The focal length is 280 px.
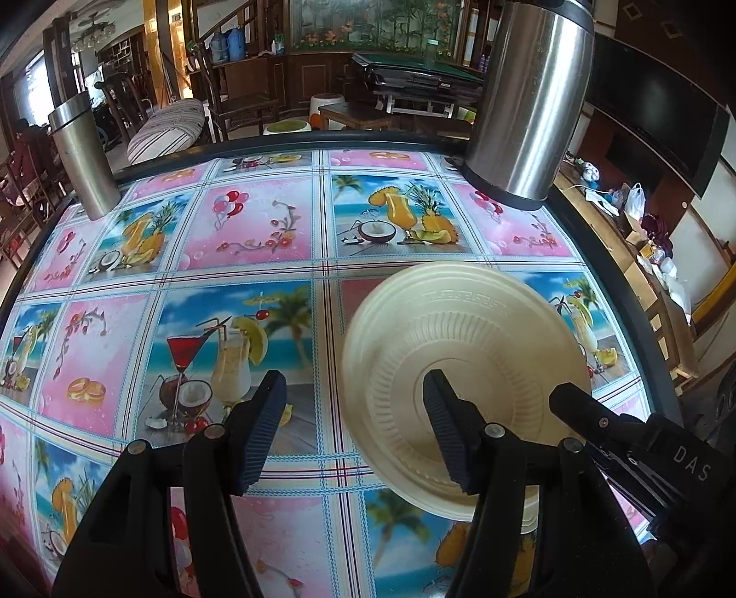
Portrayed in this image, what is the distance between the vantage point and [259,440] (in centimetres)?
8.0

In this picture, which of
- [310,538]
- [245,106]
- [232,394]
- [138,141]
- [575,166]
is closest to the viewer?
[310,538]

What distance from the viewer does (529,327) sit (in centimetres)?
15.4

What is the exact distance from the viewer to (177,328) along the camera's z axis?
0.178m

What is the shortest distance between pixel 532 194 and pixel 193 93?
3.193m

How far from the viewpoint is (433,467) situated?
0.128 m

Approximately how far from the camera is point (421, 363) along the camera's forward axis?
0.167 metres

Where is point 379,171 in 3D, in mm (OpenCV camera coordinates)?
(30, -151, 308)

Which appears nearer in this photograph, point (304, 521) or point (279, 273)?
point (304, 521)

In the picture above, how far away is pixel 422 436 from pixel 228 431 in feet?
0.357

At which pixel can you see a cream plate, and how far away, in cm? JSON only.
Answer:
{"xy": [465, 349], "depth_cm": 17.2}

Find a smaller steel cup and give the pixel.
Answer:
(83, 156)

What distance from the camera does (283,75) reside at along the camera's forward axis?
2.011m

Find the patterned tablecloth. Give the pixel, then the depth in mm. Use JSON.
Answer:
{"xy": [257, 230], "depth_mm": 241}

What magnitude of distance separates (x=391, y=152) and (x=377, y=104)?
69.60 inches

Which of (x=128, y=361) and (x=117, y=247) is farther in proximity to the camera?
(x=117, y=247)

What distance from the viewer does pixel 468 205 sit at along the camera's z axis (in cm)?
28.5

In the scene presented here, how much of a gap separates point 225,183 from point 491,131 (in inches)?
12.42

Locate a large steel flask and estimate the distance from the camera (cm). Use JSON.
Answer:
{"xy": [529, 100], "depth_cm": 20.1}

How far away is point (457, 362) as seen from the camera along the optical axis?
0.559 feet

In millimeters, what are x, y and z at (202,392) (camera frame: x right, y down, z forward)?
(-94, 57, 152)
